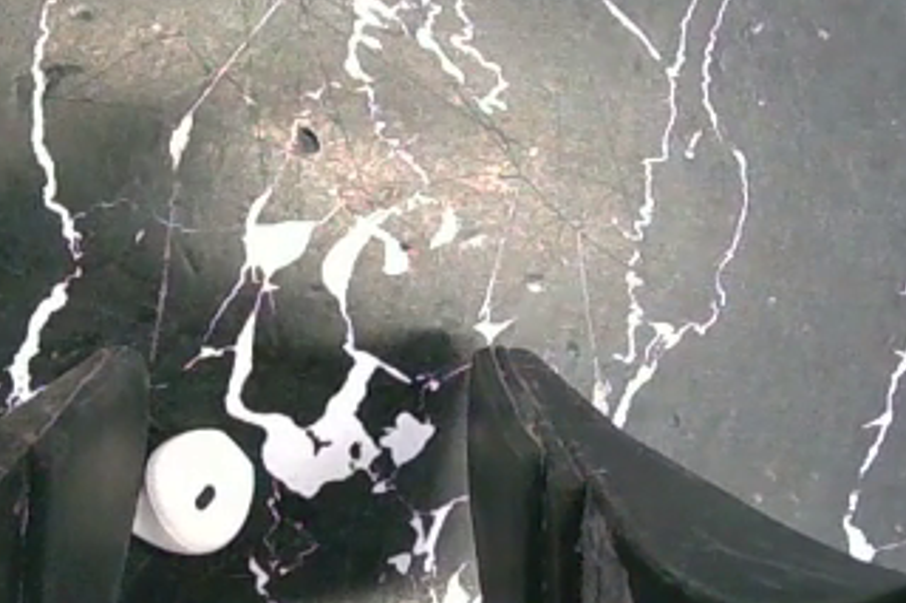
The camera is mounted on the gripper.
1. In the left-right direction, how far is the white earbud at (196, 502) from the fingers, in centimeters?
1.5 to the left
